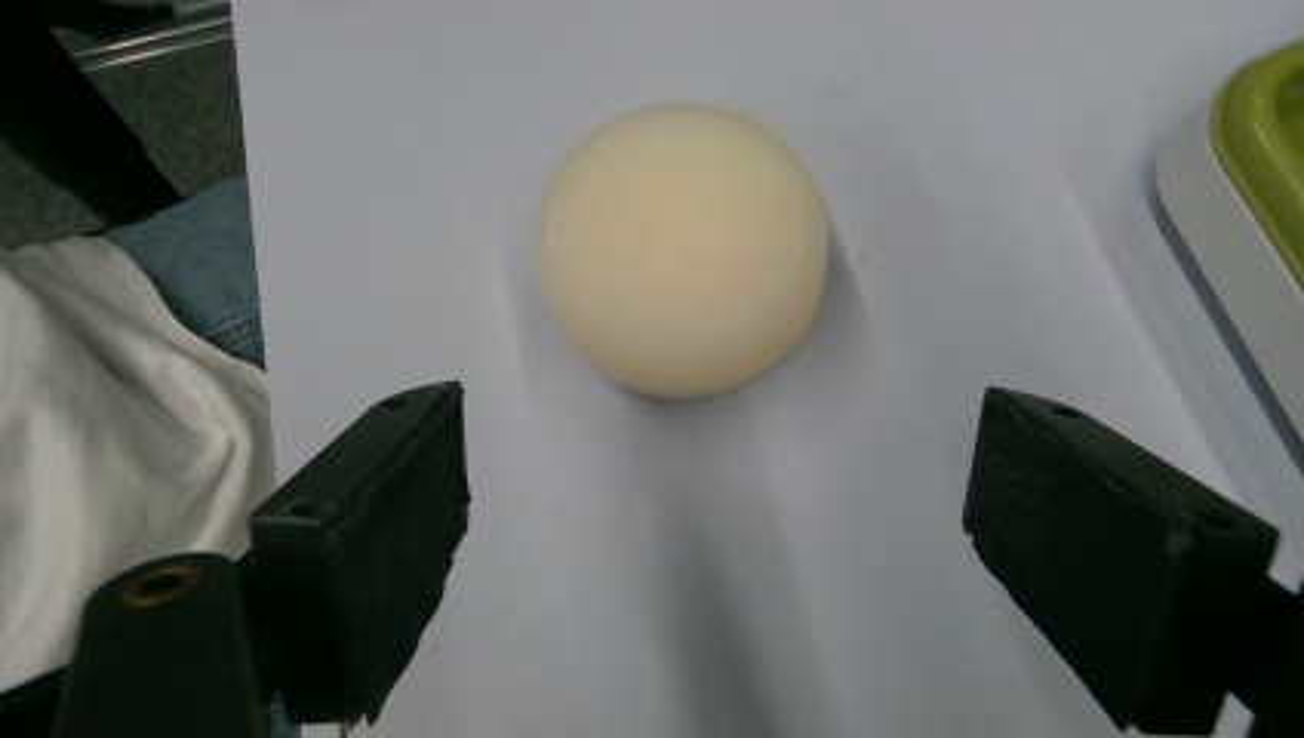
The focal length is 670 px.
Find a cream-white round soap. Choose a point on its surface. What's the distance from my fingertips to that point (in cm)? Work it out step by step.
Where the fingertips would meet: pixel (703, 407), depth ≈ 11.2 cm
Cream-white round soap: pixel (681, 250), depth ≈ 13.8 cm
Forward = object depth − fingertip depth = 13.8 − 11.2 = 2.6 cm
Right of the fingertips ≈ -0.3 cm
Down from the fingertips ≈ -3.1 cm
Total distance = √(forward² + right² + down²) = √(2.6² + (-0.3)² + (-3.1)²) = 4.1 cm
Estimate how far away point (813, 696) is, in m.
0.148
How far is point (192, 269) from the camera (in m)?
0.304
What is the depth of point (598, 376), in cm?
17.3
